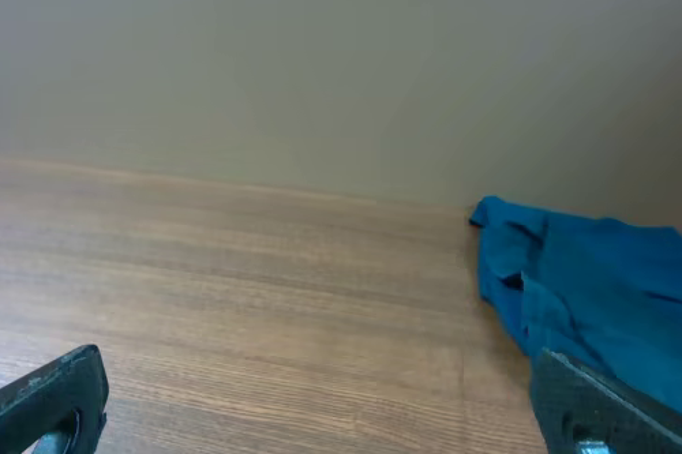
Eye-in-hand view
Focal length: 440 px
Q: Please report the distance between the lens and the navy cloth at pixel column 603, row 291.
Options: 22.1 centimeters | 40.1 centimeters
A: 40.1 centimeters
Q: How far does the navy cloth at pixel column 603, row 291 sit to either side of the jaws?
Options: left: 24.9 centimeters | right: 24.9 centimeters
A: right: 24.9 centimeters
